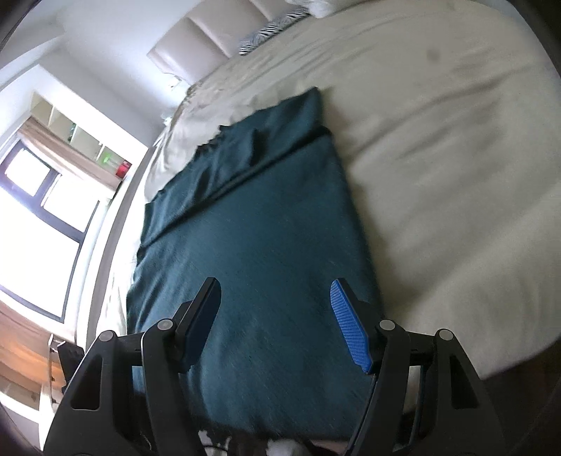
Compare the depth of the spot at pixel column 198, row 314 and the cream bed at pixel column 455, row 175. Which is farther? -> cream bed at pixel column 455, row 175
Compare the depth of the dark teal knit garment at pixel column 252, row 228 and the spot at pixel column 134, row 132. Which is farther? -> spot at pixel column 134, row 132
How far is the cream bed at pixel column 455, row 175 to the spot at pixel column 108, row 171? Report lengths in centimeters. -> 338.6
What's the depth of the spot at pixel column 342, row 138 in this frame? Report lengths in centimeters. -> 30.3
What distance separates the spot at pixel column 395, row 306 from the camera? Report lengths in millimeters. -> 168
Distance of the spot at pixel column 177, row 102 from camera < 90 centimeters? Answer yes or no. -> no
